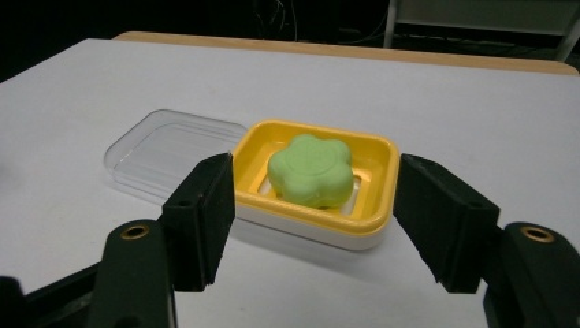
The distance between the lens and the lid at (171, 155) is 0.307 m.
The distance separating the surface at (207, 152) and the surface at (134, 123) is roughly 0.119 m.
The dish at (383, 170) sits 0.237 m from the camera.
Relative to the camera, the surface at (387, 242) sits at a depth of 0.216 m.
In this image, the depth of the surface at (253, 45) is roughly 0.530 m.
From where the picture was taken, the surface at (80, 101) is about 0.404 m away.
